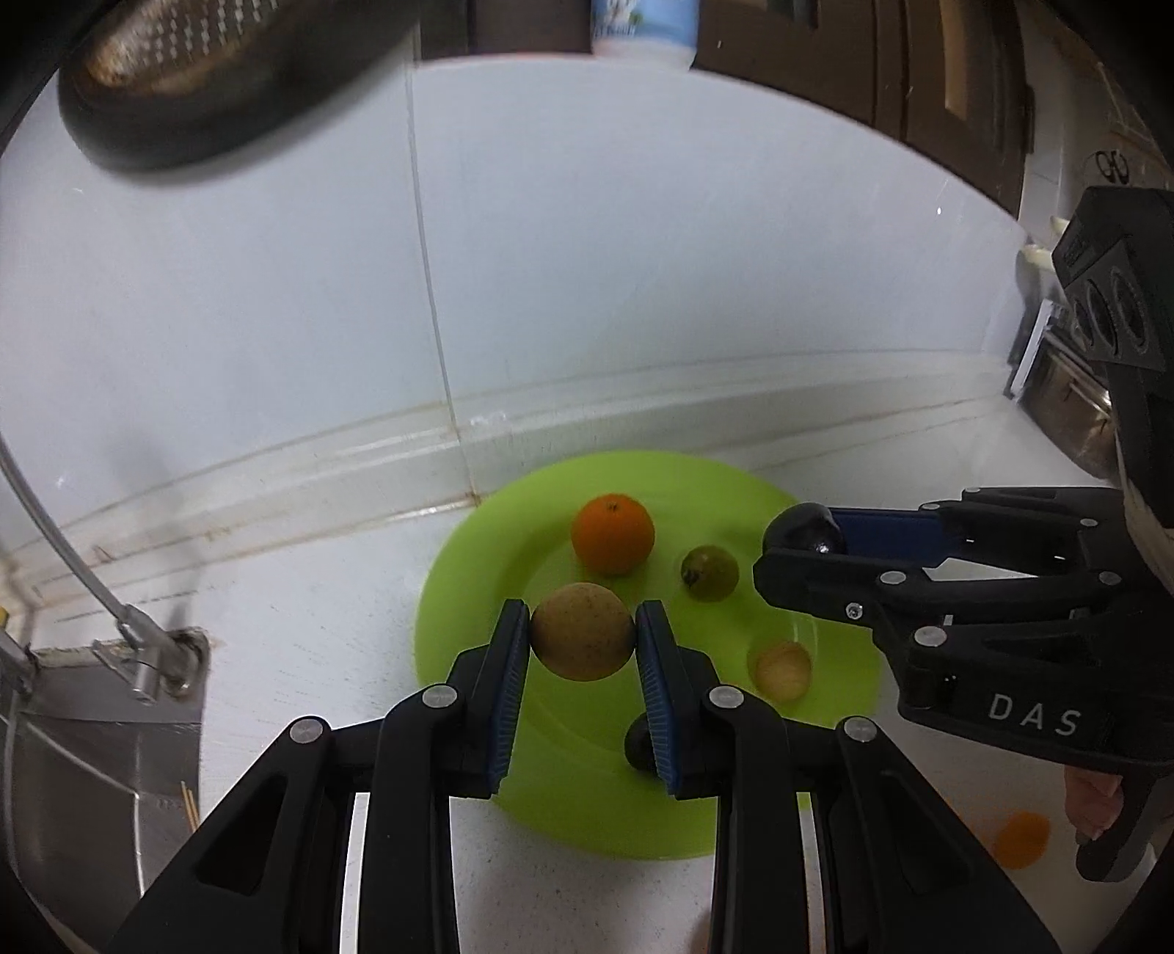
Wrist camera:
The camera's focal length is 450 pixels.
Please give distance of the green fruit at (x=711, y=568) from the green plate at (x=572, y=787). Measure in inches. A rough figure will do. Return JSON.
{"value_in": 5}
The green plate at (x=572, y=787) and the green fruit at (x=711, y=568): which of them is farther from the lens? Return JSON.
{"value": "green fruit"}
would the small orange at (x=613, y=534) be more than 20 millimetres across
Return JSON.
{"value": true}
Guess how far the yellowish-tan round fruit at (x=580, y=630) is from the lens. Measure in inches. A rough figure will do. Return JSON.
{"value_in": 4}
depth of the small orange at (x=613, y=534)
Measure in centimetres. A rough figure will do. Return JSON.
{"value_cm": 21}
